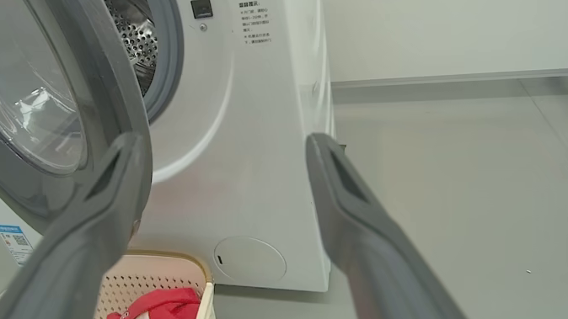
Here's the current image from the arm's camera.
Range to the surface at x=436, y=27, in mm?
1000 millimetres

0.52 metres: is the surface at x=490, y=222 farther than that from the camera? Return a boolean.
true

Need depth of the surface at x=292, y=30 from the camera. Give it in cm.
42.6 centimetres

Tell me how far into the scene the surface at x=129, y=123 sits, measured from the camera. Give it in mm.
265 millimetres

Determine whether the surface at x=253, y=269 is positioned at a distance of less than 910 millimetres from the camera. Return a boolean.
true

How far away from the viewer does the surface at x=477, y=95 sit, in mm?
1163 millimetres

